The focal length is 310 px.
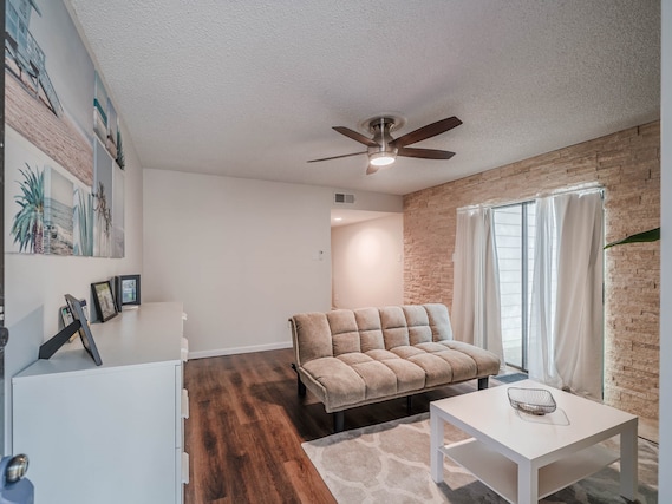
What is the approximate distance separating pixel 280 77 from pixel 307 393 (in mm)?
2756

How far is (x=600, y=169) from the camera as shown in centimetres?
305

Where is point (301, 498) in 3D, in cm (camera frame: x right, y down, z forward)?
(-20, 140, 178)

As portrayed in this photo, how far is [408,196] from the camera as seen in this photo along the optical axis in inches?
223

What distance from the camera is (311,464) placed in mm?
2068

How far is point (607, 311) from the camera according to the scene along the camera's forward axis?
9.84 ft

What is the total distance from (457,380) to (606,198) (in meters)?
2.22

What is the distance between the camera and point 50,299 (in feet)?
4.17

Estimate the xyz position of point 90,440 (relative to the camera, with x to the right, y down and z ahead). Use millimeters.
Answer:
(-813, 625, 1026)

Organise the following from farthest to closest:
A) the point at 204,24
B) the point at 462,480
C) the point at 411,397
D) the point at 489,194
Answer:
the point at 489,194
the point at 411,397
the point at 462,480
the point at 204,24

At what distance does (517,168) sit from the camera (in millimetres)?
3805

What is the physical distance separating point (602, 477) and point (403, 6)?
9.67 feet

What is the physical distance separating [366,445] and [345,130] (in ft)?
7.50

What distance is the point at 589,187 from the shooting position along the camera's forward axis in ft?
10.3

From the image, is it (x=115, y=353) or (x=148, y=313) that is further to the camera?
(x=148, y=313)

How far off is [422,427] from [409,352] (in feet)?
2.31

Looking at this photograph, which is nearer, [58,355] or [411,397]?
[58,355]

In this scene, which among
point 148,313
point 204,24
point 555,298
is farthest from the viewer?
point 555,298

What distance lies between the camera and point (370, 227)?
6.62 meters

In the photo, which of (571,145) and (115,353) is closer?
(115,353)

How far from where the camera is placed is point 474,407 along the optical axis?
6.54 feet

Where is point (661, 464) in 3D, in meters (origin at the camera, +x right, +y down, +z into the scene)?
(0.68, 0.45, 0.67)

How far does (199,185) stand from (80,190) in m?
2.82
